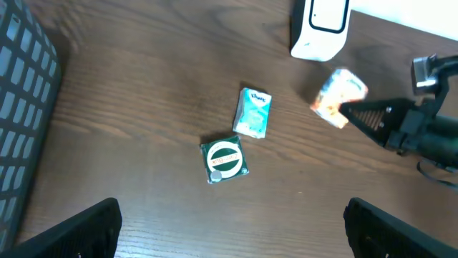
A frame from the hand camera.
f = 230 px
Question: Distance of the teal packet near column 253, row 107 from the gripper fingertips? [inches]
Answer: The teal packet near column 253, row 107 is 12 inches away.

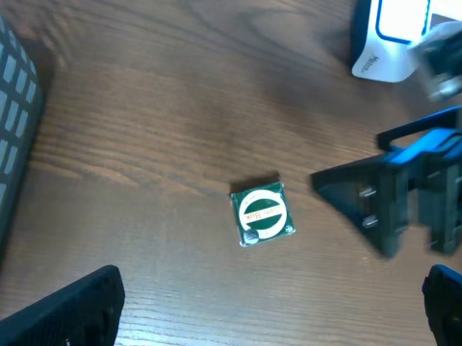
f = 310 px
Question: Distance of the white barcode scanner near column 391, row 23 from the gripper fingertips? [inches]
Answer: The white barcode scanner near column 391, row 23 is 16 inches away.

